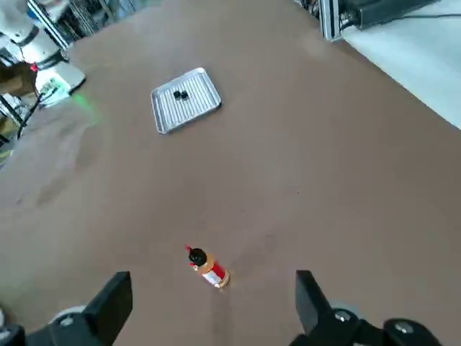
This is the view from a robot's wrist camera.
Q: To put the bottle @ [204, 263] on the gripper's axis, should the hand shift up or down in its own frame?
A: Down
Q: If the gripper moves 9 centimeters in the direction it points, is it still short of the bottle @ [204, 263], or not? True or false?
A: True
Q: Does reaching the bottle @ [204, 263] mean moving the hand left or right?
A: Left
